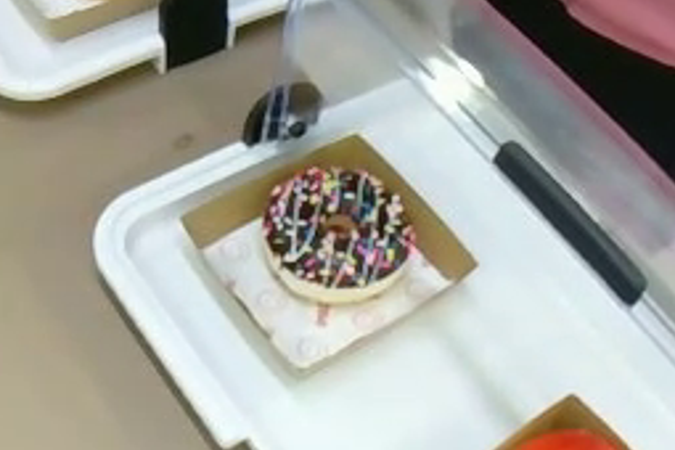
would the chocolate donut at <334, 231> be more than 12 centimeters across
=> No.
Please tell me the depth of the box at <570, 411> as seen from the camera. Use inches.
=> Roughly 21.9 inches.
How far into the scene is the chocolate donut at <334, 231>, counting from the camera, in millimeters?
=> Roughly 587 millimeters.
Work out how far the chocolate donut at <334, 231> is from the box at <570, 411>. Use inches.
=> Roughly 7.1 inches.
